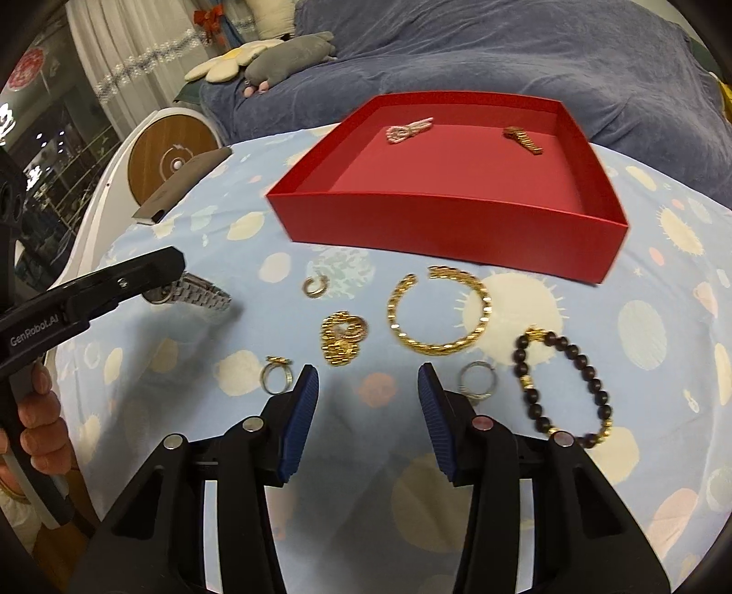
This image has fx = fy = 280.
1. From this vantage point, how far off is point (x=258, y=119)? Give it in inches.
34.7 in.
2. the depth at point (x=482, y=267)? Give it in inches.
6.6 in.
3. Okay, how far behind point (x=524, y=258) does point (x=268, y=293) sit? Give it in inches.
2.0 in.
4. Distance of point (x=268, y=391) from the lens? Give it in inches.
6.1 in.
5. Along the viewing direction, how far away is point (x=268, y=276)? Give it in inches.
8.3 in.
